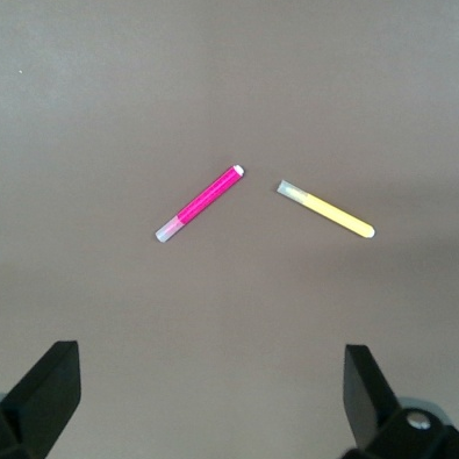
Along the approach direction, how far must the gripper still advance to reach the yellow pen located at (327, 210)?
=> In the gripper's forward direction, the gap from the tips to the yellow pen located at (327, 210) measures 388 millimeters.
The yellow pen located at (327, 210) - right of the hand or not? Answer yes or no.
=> Yes
